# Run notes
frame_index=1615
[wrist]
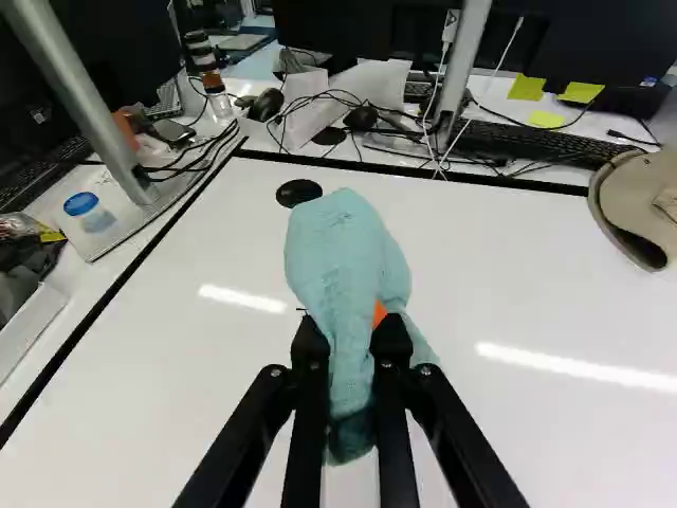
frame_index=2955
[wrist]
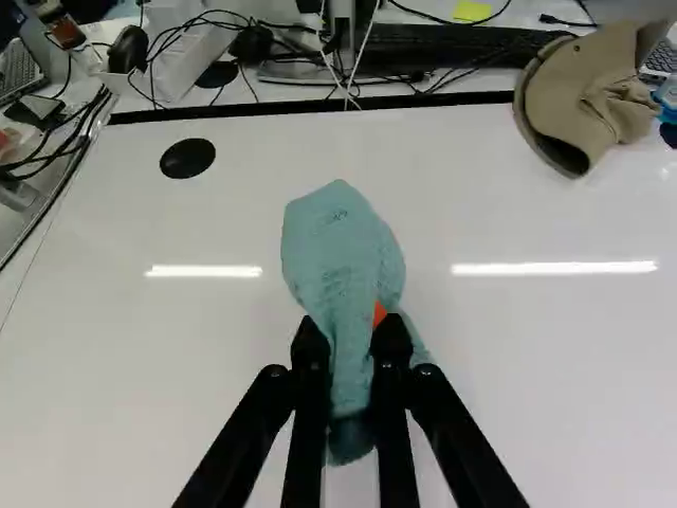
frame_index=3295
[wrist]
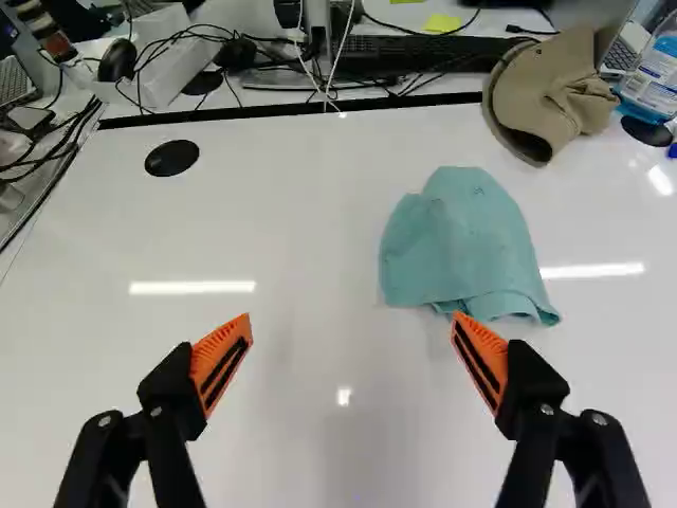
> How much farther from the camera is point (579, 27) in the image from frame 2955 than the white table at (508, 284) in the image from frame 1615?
150 millimetres
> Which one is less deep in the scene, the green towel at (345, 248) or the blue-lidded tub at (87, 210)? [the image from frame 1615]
the green towel
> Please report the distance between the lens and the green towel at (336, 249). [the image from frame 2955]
about 136 millimetres
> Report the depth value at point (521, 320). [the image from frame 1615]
about 317 millimetres
